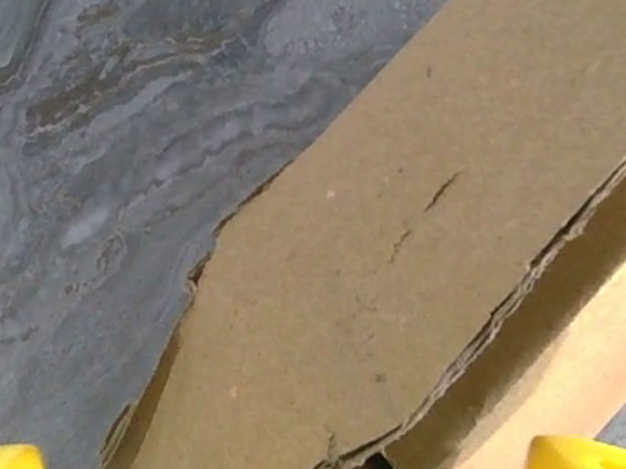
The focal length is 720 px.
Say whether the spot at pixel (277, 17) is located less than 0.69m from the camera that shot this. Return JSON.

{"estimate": true}

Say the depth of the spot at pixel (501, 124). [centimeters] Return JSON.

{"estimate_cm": 9.6}

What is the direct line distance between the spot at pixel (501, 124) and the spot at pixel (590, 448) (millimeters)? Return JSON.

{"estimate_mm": 42}

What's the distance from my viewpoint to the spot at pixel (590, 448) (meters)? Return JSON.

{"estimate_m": 0.087}

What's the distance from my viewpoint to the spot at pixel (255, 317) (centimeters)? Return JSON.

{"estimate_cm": 10.4}

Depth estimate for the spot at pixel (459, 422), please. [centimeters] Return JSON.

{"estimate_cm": 9.8}

